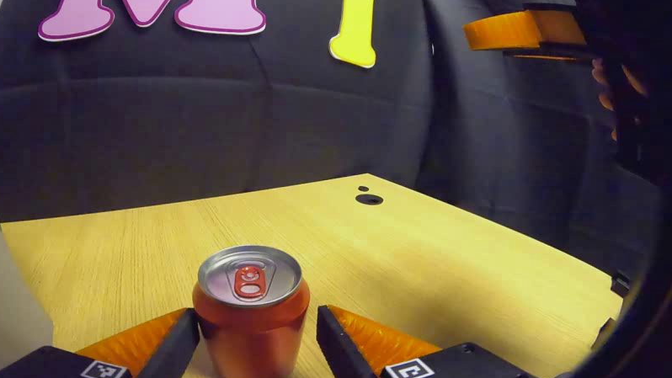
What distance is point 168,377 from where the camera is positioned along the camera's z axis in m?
0.07

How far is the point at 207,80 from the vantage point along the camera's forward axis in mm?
353

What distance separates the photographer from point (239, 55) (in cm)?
36.6

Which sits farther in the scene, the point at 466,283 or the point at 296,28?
the point at 296,28

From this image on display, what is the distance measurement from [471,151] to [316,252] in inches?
25.14

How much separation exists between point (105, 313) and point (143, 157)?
0.28 metres

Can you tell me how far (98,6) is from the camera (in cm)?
17.4

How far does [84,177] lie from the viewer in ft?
0.94

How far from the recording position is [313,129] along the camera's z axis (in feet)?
1.76

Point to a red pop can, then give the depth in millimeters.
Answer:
[251, 314], 110 millimeters

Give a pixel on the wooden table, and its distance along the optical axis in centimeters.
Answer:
(436, 272), 35.3 centimeters

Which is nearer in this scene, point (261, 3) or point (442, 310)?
point (442, 310)

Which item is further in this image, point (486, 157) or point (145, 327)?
point (486, 157)

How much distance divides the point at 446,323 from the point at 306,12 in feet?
1.91

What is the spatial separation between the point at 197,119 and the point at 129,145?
0.12 metres

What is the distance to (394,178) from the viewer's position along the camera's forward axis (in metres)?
0.82

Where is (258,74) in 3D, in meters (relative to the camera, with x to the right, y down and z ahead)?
(-0.120, -0.222, 0.403)

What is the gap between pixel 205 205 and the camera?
1.436ft

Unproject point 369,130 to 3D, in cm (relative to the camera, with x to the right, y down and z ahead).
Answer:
(8.7, -16.1, 64.5)
